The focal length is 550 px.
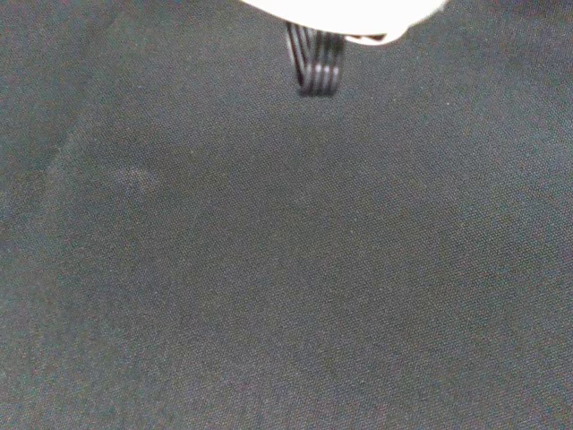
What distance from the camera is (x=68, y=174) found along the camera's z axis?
194 mm

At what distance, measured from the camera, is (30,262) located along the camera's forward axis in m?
0.189

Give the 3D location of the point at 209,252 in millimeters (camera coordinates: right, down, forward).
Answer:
(-27, 12, 186)

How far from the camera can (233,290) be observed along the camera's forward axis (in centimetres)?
18.2

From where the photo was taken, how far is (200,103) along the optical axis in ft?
0.643

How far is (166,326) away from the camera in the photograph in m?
0.182

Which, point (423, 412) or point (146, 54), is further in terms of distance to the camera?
point (146, 54)

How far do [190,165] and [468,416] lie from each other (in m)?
0.122

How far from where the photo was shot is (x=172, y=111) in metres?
0.196

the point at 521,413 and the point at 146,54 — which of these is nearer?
the point at 521,413

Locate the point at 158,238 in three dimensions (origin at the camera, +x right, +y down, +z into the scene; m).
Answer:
(-0.045, 0.008, 0.187)

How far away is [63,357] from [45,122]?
0.083m

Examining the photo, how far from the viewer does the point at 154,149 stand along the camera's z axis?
0.636ft

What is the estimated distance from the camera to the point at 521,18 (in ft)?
0.637

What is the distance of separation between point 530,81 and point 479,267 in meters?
0.068

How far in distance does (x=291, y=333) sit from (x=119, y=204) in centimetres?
7.4

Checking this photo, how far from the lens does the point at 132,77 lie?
7.85 inches

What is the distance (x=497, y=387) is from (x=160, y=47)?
0.163 meters

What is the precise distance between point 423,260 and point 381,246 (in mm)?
14

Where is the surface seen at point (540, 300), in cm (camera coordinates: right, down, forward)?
(8.0, 2.7, 17.6)
